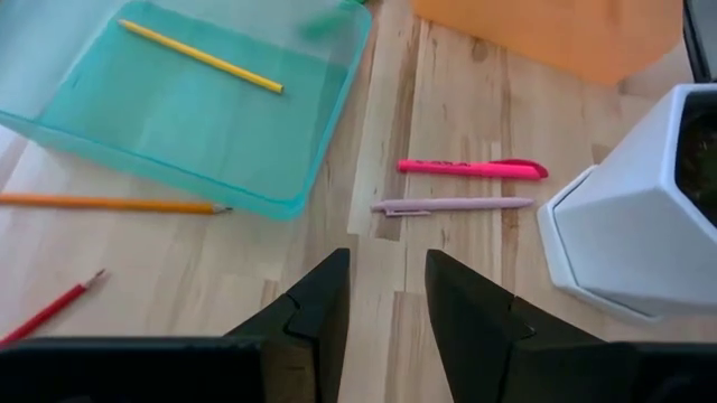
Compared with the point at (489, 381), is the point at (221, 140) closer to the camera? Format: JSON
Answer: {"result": false}
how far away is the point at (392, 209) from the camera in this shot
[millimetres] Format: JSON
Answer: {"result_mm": 307}
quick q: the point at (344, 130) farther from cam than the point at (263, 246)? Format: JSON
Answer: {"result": true}
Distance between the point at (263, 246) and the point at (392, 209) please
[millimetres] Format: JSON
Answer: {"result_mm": 109}
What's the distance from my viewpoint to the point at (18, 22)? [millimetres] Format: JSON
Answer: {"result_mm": 274}
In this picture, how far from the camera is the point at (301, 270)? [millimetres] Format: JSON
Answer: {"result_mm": 284}
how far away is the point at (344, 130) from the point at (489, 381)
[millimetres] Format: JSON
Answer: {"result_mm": 284}
